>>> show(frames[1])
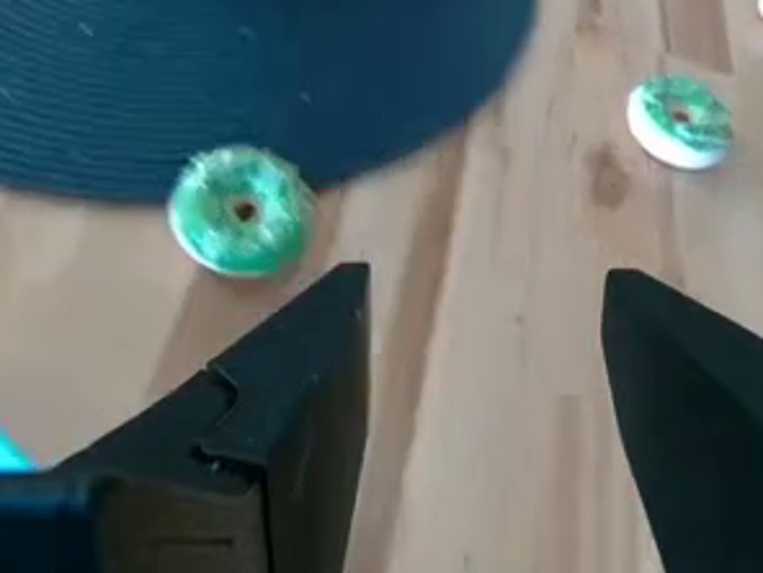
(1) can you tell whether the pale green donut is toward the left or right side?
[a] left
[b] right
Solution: [a]
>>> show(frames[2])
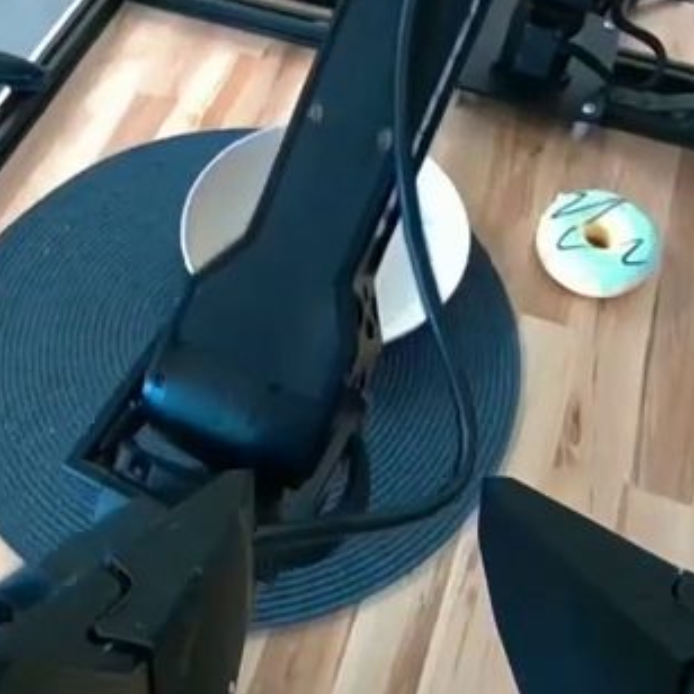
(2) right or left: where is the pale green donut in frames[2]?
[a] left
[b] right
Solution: [b]
